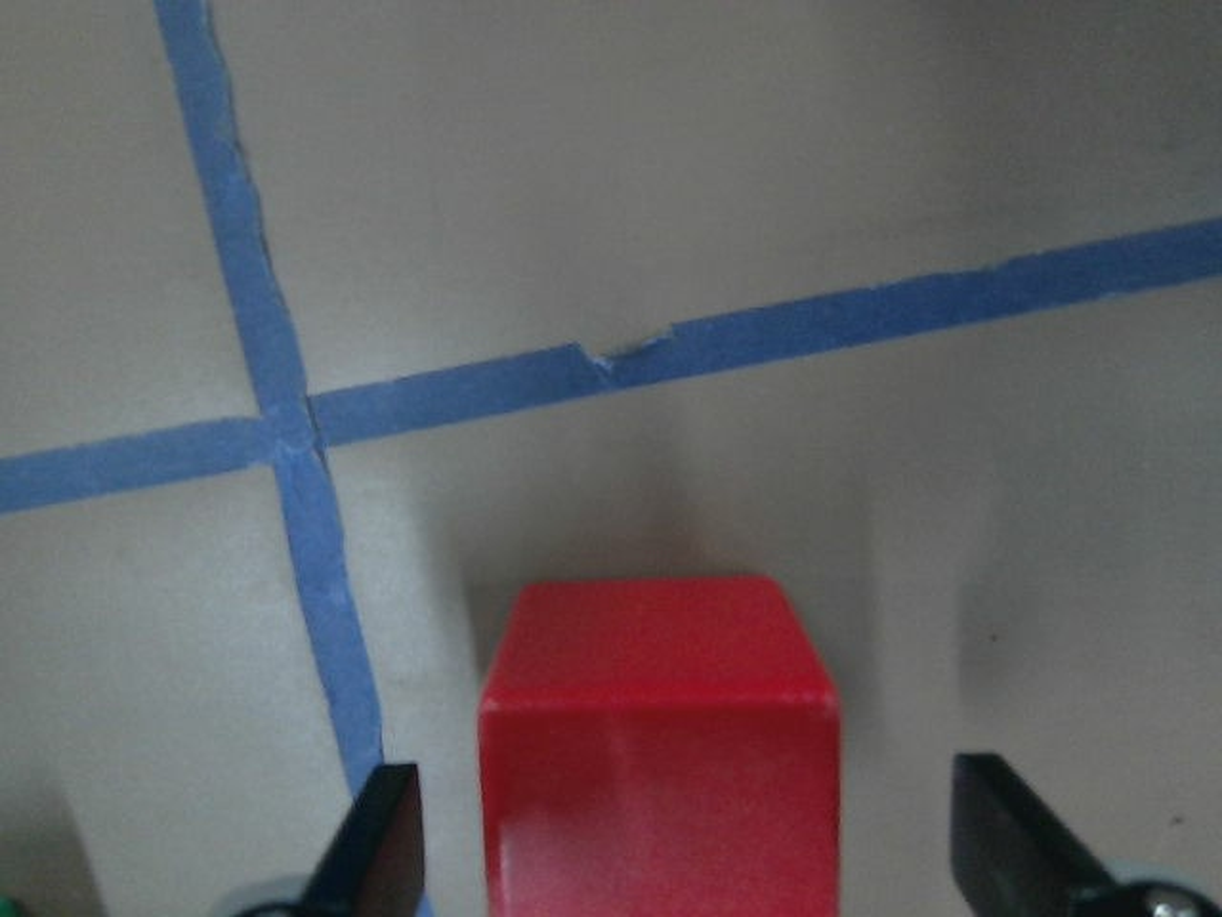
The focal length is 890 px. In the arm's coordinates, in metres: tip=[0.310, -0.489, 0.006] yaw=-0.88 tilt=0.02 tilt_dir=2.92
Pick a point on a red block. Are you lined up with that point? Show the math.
Red block: pixel (659, 715)
Where the gripper would land: (680, 778)
Error right in the image ~ -0.005 m
Error up in the image ~ 0.029 m
Image right, in the arm's axes = (cos(yaw), sin(yaw)) = (cos(-0.88), sin(-0.88)) = (0.637, -0.771)
Image up, in the arm's axes = (-sin(yaw), cos(yaw)) = (0.771, 0.637)
Move = error right * image right + error up * image up = -0.005 * (0.637, -0.771) + 0.029 * (0.771, 0.637) = (0.019, 0.022) m
Goal = tip + move = (0.310, -0.489) + (0.019, 0.022) = (0.329, -0.467) m
Length of the move = sqrt(0.019**2 + 0.022**2) = 0.029 m
Lined up (within 0.02 m)? 0.029 >= 0.02, so no
